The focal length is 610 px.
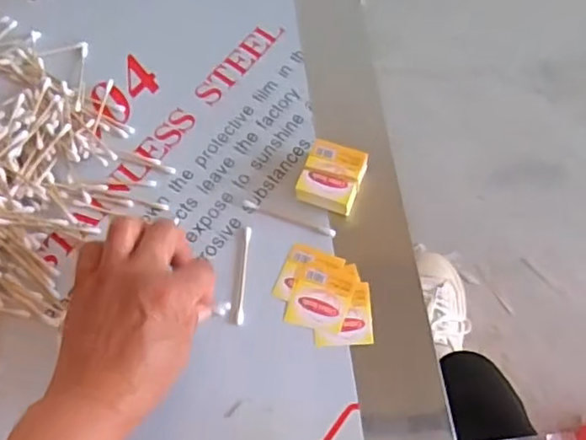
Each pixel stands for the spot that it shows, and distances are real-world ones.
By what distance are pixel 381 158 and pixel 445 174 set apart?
0.581 meters

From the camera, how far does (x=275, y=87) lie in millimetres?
501

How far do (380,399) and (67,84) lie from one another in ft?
1.123

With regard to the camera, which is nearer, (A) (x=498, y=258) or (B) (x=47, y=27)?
(B) (x=47, y=27)

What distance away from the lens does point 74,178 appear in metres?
0.466

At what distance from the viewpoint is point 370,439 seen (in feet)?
1.268

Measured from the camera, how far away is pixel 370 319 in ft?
1.375

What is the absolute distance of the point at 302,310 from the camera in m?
0.422

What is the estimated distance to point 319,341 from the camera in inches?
16.29

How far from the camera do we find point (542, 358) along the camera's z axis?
856mm

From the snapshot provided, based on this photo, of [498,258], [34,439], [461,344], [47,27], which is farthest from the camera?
[498,258]

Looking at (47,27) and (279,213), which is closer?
(279,213)

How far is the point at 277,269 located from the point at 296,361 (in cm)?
6.6

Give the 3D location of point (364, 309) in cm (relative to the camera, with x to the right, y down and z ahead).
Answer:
(4.9, 6.1, 42.1)

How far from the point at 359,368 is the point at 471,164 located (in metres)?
0.680

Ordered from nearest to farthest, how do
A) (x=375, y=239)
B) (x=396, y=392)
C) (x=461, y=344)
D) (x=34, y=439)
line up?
(x=34, y=439) → (x=396, y=392) → (x=375, y=239) → (x=461, y=344)

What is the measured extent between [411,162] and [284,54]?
0.552 meters

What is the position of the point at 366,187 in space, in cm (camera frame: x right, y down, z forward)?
(5.5, -2.4, 46.0)

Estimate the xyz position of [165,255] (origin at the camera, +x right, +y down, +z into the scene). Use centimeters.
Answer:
(-7.8, 2.2, 37.6)

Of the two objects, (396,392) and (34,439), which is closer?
(34,439)

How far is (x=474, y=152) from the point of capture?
1020 mm

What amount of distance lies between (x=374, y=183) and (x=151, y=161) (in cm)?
17.2

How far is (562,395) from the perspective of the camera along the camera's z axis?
83.2cm
